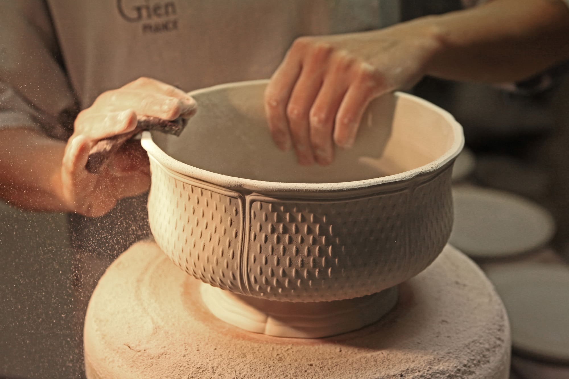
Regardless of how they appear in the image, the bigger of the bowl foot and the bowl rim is the bowl rim.
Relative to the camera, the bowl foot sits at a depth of 658mm.
